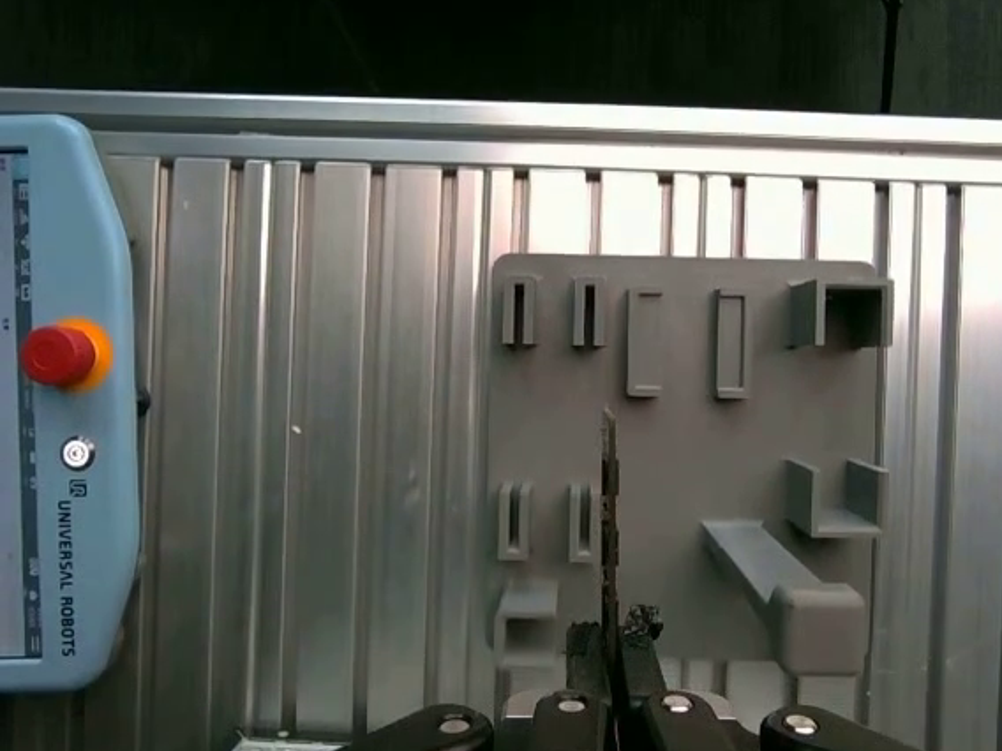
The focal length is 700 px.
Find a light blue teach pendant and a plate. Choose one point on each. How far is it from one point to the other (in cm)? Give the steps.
Light blue teach pendant: at (55, 404), depth ≈ 34.7 cm
Plate: at (681, 457), depth ≈ 37.5 cm
Offset across the image ≈ 31.9 cm
Depth offset = 37.5 - 34.7 = 2.8 cm
Straight-line distance = √(offset across the image² + depth offset²) = √(31.9² + 2.8²) = 32.0 cm
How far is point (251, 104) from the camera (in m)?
0.38
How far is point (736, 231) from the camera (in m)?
0.38
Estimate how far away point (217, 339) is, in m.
0.38
